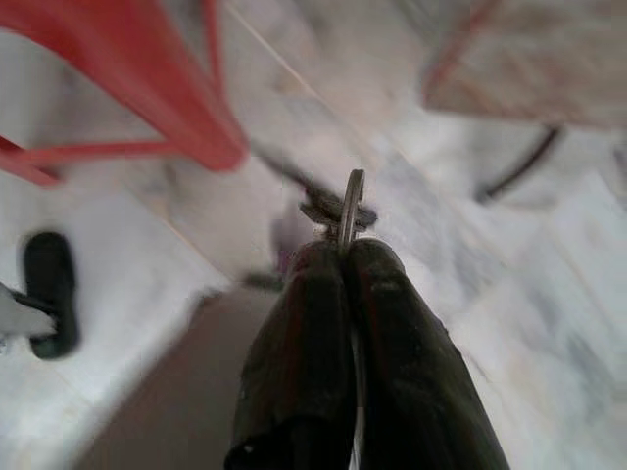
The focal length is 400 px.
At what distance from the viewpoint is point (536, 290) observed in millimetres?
671

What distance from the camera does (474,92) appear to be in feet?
1.093

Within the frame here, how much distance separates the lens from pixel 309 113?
2.094 feet

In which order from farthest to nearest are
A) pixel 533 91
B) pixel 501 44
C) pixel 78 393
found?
1. pixel 78 393
2. pixel 533 91
3. pixel 501 44

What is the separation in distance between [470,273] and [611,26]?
48.0 cm

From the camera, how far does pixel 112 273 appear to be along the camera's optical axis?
615 mm

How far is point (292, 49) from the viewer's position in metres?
0.637

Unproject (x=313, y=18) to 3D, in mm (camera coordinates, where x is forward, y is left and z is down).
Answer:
(642, -5, -346)

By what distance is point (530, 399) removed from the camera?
0.673 meters

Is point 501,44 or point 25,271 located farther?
point 25,271

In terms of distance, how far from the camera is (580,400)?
680mm

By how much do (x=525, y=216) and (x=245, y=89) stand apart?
0.515 m

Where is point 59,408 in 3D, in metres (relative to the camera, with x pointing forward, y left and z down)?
(0.615, 0.391, 0.280)

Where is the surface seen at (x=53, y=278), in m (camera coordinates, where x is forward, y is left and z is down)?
(0.581, 0.379, 0.072)

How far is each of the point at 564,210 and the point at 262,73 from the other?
1.846ft

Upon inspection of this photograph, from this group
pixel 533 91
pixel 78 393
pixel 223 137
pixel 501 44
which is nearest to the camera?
pixel 501 44

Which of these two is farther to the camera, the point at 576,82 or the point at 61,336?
the point at 61,336

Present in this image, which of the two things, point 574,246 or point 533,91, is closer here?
point 533,91

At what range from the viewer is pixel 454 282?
2.162ft

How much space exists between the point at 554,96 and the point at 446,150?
12.92 inches

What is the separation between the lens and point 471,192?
25.97 inches

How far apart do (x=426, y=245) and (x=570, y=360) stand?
1.083 feet

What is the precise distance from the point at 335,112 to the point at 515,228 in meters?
0.364
